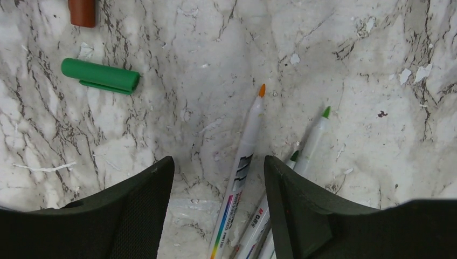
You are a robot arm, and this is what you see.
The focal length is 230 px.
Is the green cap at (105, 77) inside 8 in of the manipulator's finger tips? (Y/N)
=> Y
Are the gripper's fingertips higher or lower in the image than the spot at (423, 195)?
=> The gripper's fingertips are higher in the image.
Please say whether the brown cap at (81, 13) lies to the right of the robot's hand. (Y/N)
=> N
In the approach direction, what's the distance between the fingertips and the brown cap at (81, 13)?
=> About 4.6 cm, forward only.
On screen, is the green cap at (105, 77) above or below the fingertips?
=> In the picture, the green cap at (105, 77) is above the fingertips.
